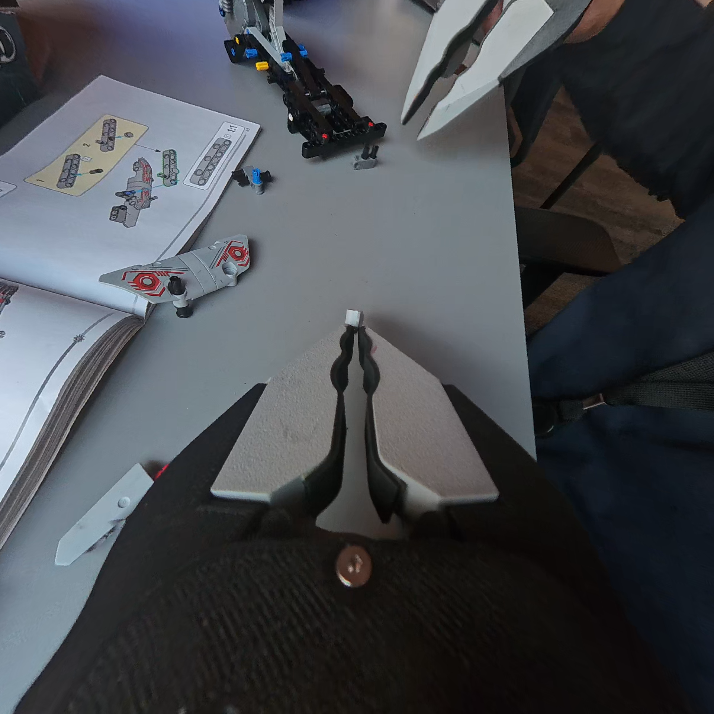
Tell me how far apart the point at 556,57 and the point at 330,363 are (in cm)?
39.5

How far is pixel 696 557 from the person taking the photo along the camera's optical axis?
0.15 m

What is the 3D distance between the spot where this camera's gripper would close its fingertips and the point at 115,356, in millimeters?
120

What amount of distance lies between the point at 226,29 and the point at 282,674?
473 mm

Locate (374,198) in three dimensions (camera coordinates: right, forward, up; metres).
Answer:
(0.014, 0.244, 0.129)

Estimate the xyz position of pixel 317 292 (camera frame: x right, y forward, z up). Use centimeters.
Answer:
(-2.6, 19.5, 4.2)

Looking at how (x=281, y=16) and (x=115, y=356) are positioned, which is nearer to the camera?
(x=115, y=356)

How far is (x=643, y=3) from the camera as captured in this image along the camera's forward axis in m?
0.24

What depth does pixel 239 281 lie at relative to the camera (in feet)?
0.61

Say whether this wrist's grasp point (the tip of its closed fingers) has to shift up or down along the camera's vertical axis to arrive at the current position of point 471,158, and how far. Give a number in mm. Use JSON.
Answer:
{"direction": "up", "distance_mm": 182}

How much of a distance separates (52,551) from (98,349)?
0.08 meters

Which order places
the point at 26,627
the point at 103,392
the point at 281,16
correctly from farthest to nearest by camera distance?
the point at 281,16
the point at 103,392
the point at 26,627

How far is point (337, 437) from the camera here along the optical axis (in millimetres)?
78

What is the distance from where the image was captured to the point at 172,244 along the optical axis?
18.0cm

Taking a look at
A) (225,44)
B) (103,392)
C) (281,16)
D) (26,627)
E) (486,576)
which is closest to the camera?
(486,576)

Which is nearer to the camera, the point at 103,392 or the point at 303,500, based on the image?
the point at 303,500

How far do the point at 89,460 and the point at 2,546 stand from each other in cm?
3.7

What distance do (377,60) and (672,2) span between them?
0.841ft

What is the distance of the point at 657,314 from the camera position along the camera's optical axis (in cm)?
20.5

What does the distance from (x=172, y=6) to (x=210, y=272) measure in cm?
34.6

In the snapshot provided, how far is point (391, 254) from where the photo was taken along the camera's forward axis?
0.729 feet

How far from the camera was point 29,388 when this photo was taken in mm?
120

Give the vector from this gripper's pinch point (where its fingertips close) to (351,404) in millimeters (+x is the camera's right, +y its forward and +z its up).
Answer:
(-3, 16, -41)

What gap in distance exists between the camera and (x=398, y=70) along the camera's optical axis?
0.34 m

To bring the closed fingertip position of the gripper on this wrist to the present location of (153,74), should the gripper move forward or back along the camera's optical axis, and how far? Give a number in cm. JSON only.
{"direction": "forward", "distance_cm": 9.9}

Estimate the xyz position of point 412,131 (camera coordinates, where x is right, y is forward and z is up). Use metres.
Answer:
(0.055, 0.296, 0.223)
